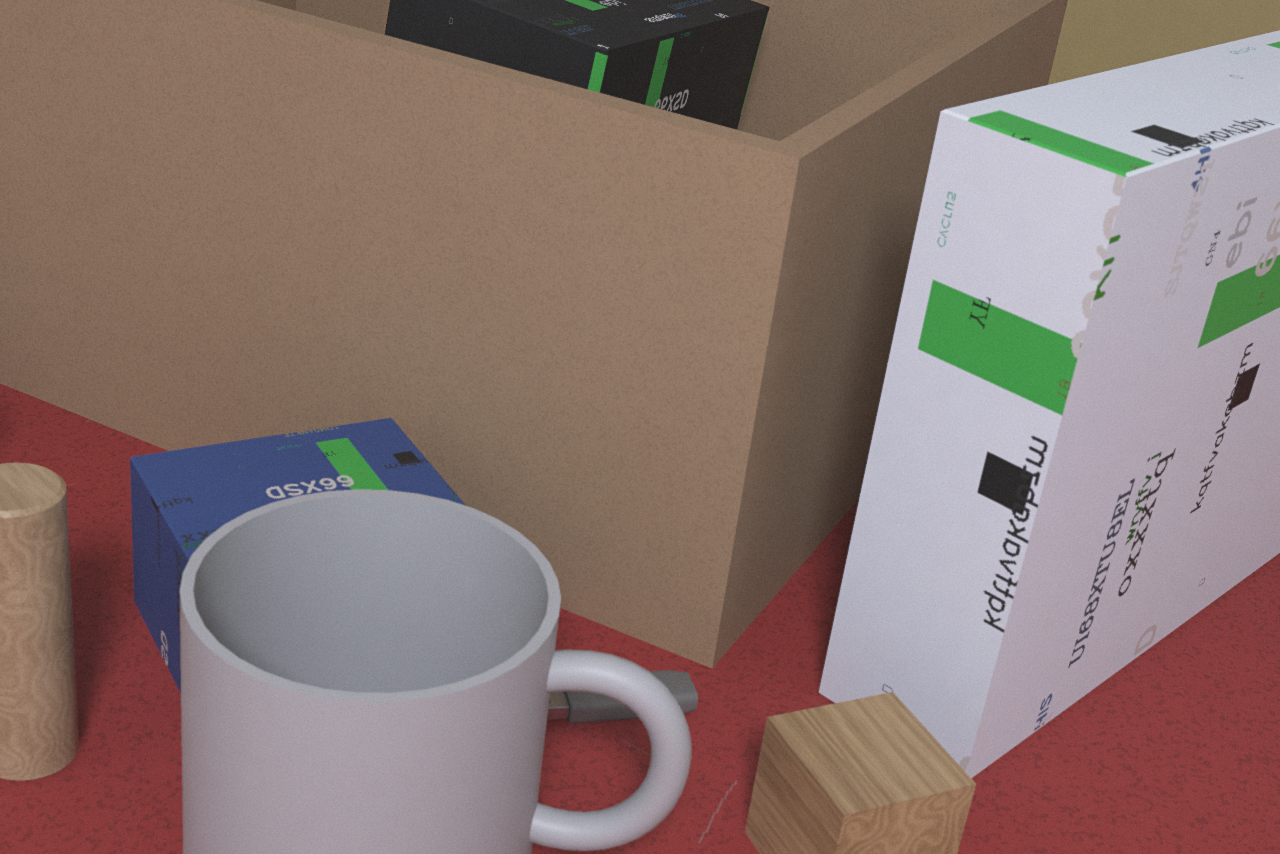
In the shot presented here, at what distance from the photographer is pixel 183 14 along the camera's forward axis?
52.6cm

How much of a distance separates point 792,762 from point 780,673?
0.097 metres

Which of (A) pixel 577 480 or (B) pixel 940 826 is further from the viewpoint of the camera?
(A) pixel 577 480

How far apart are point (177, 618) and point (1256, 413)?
1.143 ft

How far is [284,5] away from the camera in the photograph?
0.854 metres

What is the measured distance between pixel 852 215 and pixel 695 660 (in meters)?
0.149

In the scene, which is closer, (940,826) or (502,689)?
(502,689)

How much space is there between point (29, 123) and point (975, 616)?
1.189ft

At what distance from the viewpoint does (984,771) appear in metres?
0.496

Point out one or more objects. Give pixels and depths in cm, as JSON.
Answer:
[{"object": "mug", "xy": [390, 631], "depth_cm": 45.1}]

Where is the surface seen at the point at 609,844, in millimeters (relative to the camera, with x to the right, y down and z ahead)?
(-8, 105, 417)

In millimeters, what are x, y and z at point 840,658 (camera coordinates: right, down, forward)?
(62, 71, 509)

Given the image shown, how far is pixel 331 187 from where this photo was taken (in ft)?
1.721

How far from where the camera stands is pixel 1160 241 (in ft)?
1.414

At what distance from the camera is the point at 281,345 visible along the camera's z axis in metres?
0.560

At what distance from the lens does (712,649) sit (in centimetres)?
52.3

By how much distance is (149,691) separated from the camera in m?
0.483

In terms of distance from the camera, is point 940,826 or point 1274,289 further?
point 1274,289
